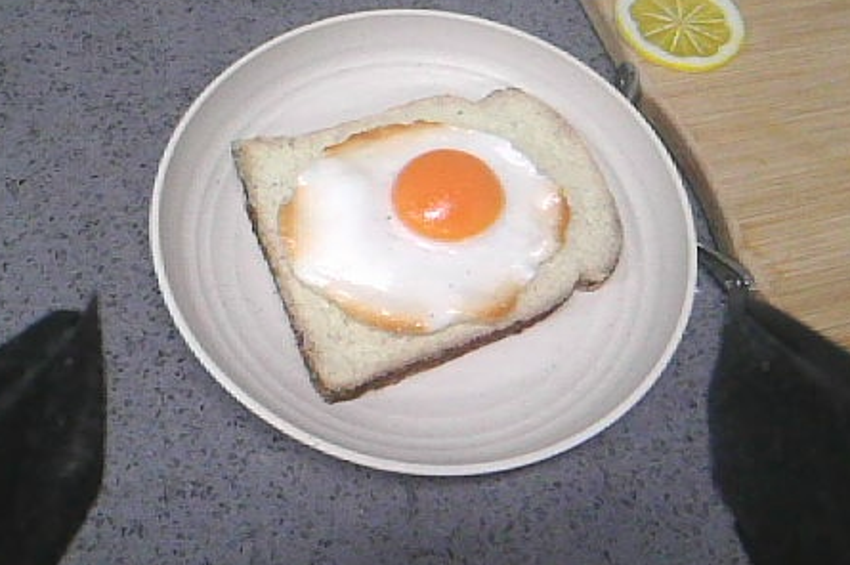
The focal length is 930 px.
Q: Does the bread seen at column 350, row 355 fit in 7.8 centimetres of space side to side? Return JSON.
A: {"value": false}
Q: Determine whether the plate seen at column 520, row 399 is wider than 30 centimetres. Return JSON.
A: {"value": false}
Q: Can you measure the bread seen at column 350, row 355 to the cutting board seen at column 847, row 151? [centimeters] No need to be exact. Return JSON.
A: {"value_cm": 23}
